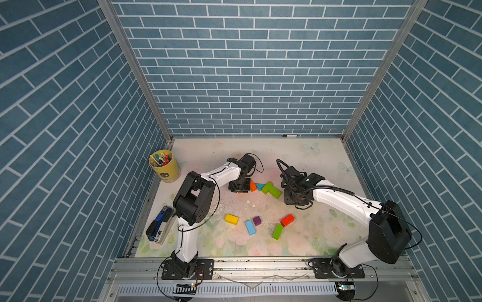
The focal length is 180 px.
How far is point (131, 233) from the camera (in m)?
0.883
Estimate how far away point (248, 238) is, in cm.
83.4
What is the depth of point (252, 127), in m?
1.218
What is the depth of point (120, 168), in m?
0.805
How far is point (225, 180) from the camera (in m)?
0.623
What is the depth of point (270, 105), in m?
1.075
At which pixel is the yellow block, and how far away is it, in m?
(233, 220), 0.871 m
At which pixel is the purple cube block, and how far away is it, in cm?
(257, 221), 86.5 cm
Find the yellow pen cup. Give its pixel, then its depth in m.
(163, 161), 0.982 m
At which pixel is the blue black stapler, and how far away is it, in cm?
(157, 231), 81.3 cm
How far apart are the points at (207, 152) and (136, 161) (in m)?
0.380
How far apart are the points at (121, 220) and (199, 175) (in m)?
0.525
